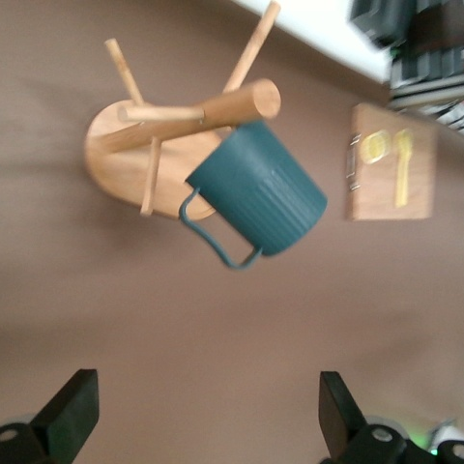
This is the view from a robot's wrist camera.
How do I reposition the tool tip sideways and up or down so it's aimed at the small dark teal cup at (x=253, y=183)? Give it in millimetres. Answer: right 25, up 92
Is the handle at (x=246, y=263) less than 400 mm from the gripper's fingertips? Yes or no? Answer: yes
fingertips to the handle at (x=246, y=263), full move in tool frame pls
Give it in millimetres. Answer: right 21, up 23, forward 172
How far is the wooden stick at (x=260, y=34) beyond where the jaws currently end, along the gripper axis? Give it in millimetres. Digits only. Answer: 151
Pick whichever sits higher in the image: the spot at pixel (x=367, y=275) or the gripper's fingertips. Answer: the spot at pixel (x=367, y=275)
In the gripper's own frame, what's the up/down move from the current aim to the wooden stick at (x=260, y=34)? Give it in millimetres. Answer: up 211
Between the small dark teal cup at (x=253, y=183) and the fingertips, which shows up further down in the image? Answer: the fingertips
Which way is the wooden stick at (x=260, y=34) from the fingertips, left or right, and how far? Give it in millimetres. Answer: right 31
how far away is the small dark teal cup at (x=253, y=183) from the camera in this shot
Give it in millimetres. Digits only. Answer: 286
